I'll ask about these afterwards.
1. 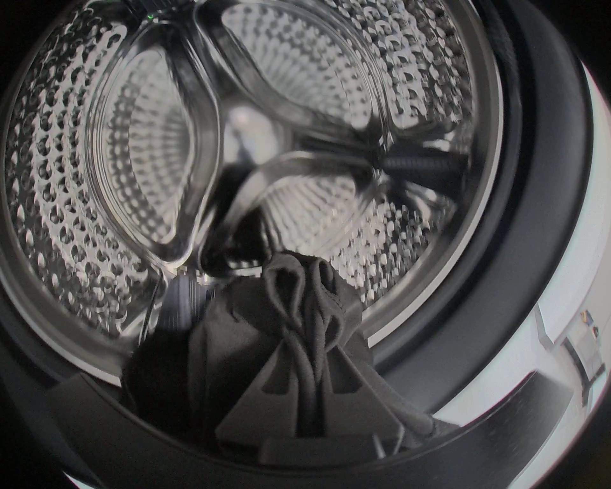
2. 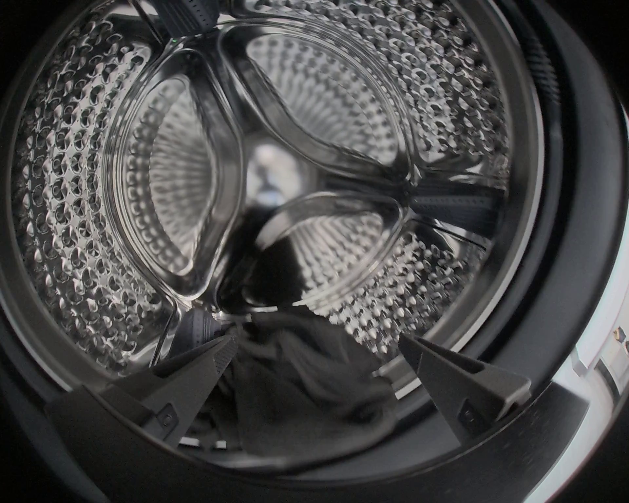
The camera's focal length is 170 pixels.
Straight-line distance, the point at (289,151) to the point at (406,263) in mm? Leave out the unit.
254
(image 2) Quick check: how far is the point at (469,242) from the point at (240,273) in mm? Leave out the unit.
350
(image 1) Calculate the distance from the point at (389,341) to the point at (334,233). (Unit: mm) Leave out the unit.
252
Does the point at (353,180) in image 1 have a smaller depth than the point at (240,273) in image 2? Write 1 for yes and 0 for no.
0
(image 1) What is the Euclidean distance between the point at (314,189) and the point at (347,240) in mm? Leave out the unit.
117
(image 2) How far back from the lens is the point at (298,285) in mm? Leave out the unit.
304
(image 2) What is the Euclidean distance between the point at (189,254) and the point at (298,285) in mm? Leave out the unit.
189
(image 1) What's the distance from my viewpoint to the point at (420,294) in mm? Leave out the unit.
118
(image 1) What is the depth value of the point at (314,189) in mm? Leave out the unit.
283
